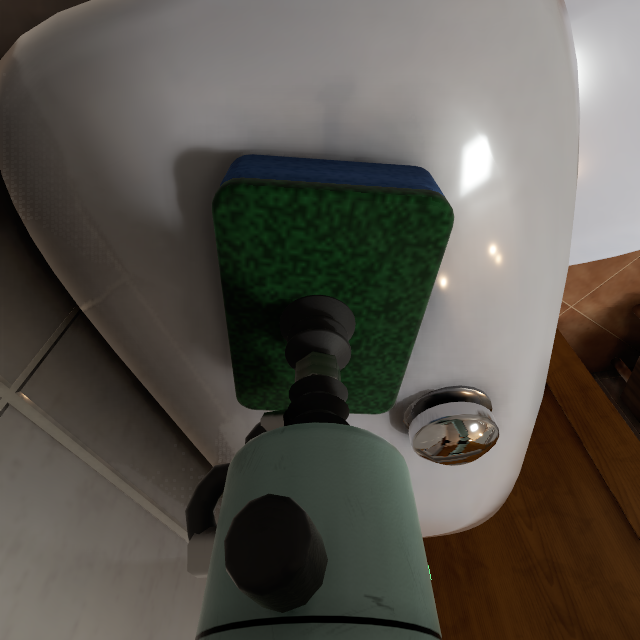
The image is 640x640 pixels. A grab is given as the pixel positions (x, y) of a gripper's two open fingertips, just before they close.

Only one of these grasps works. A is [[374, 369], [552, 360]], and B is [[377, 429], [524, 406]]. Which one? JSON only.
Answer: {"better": "B", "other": "misses"}

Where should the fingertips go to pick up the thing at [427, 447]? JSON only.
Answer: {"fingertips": [[385, 430], [513, 400]]}

